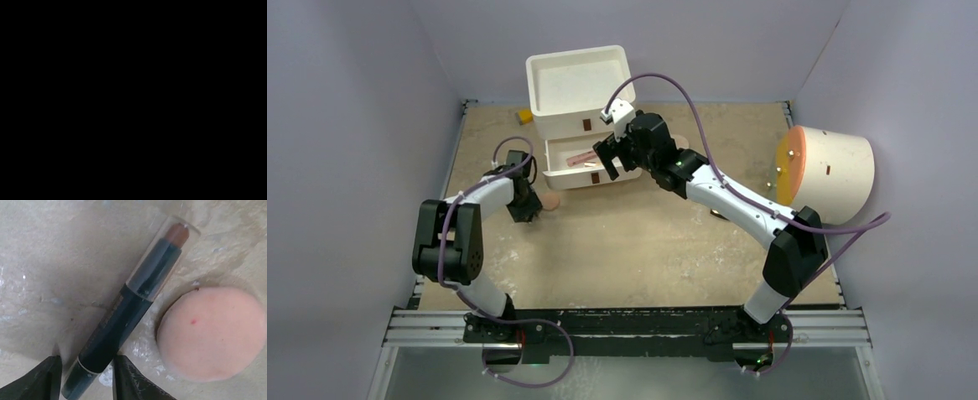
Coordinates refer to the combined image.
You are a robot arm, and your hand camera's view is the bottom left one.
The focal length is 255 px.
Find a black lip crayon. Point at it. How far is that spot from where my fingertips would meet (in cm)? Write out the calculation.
Where the fingertips would meet: pixel (88, 361), depth ≈ 14.8 cm
Black lip crayon: pixel (132, 300), depth ≈ 12.5 cm
Ahead = object depth - fingertip depth = 12.5 - 14.8 = -2.3 cm
Right of the fingertips ≈ 2.3 cm
Down from the fingertips ≈ -3.4 cm
Distance = sqrt(ahead^2 + right^2 + down^2) = sqrt((-2.3)^2 + 2.3^2 + (-3.4)^2) = 4.7 cm
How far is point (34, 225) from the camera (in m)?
0.116
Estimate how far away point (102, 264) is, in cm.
12.5
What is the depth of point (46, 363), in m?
0.124
